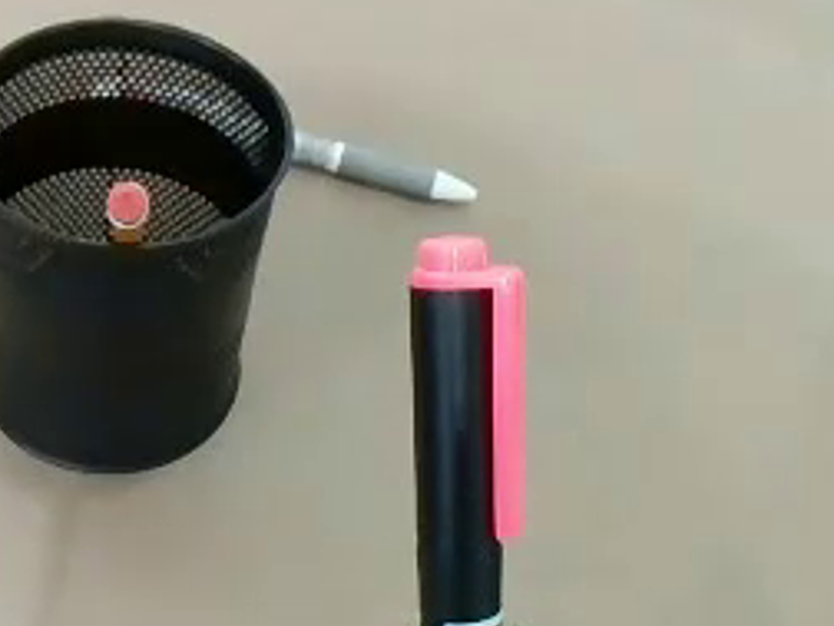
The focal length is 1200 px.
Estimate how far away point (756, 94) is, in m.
0.522
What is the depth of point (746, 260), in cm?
45.3
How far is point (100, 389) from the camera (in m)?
0.298
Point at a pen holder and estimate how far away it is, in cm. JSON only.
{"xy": [127, 293], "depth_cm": 26.8}
